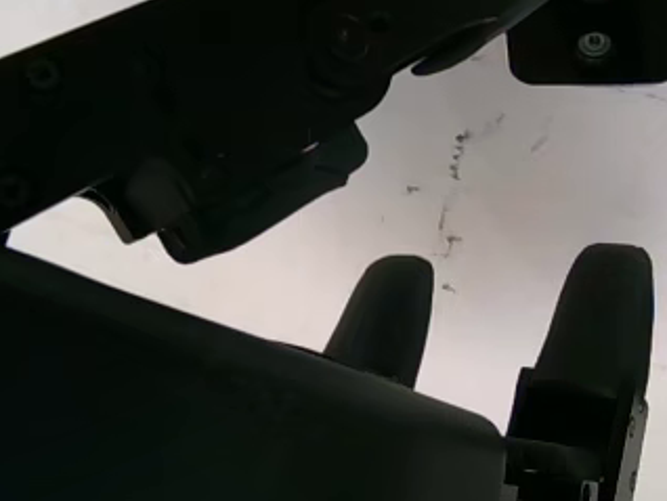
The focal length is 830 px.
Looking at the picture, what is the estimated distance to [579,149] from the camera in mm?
231

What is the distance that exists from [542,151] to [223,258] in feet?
0.442

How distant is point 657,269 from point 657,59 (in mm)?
112

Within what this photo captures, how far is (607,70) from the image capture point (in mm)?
177

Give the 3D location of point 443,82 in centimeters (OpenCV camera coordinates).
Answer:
(3.0, -4.6, 22.3)

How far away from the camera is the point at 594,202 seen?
0.809ft

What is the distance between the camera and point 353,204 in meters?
0.276

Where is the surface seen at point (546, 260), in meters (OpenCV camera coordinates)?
(0.073, 0.004, 0.277)

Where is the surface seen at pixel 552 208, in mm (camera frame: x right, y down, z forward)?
(69, -13, 254)

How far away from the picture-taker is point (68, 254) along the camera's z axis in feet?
1.102

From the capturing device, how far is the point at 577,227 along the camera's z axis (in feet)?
0.847

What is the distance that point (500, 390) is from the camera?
358mm

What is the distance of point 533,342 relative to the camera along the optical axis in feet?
1.048

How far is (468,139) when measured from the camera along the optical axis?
0.782ft

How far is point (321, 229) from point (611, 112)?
0.112 metres
